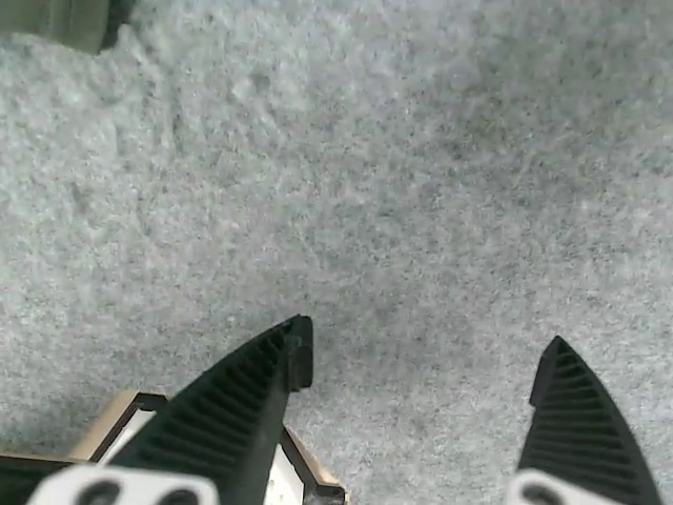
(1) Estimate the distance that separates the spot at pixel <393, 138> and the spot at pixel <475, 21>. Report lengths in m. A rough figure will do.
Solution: ~0.05 m.
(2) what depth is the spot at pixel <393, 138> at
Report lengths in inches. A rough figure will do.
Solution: ~8 in.
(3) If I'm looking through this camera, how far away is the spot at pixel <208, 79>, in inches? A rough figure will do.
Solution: ~7 in.
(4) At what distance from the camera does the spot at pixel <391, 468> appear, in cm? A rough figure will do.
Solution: ~26 cm.
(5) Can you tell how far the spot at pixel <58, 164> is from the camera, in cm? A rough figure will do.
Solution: ~19 cm.
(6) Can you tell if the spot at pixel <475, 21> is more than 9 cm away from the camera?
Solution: Yep.
